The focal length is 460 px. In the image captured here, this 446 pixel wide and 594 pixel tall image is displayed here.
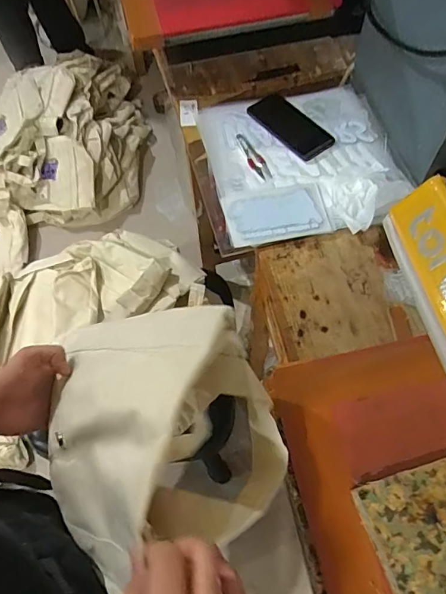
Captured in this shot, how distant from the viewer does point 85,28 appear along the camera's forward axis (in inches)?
85.26

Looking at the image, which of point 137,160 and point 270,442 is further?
point 137,160

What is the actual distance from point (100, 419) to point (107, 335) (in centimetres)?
10.0

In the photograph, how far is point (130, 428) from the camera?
13.87 inches

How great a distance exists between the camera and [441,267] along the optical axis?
0.239 metres

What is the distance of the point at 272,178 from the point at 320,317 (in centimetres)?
26.1

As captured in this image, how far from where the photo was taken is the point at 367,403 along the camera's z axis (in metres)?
0.460

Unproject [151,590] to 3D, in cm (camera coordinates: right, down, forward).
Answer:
(-4.0, 16.6, 25.4)

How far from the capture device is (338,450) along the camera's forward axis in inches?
18.09

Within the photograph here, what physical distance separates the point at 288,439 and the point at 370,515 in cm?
10.2

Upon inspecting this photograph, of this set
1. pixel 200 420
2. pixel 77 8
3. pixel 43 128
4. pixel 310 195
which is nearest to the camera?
pixel 200 420

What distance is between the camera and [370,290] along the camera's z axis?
678 millimetres

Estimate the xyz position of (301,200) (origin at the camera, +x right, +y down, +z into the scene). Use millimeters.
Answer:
(127, -157, 745)

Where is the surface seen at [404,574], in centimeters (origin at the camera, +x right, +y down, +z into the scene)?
(15.1, 23.1, 37.3)

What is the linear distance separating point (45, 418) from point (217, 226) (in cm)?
39.2

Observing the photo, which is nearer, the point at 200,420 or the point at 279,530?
the point at 200,420

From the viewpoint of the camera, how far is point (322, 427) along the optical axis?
0.464 meters

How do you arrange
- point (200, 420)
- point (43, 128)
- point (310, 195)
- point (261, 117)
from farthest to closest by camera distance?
1. point (43, 128)
2. point (261, 117)
3. point (310, 195)
4. point (200, 420)

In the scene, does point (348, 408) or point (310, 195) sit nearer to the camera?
point (348, 408)

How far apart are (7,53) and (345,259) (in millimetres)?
2130

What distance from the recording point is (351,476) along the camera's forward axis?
0.451 metres

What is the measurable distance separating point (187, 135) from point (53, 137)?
38.26 inches

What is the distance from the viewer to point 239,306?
58.65 inches
